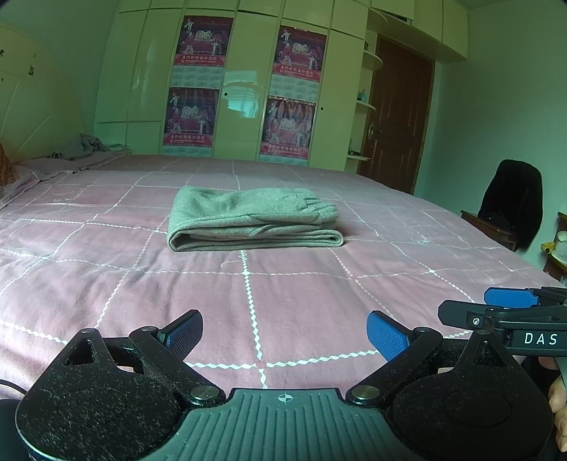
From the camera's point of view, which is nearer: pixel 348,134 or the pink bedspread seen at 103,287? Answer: the pink bedspread seen at 103,287
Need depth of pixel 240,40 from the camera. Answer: about 6ft
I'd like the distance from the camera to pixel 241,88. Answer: about 7ft
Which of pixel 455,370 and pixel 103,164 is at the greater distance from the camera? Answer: pixel 103,164
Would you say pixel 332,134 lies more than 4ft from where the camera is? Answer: yep
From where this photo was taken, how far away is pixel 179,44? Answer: about 6ft
